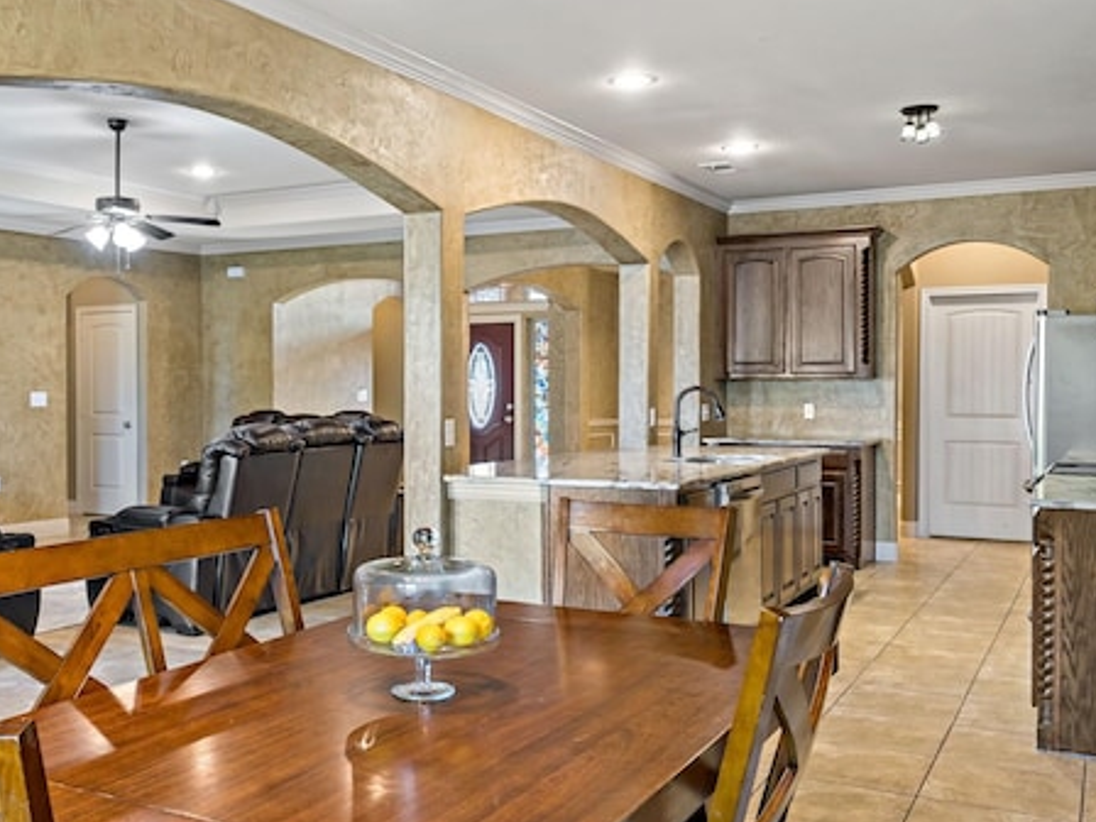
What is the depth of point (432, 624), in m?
1.874
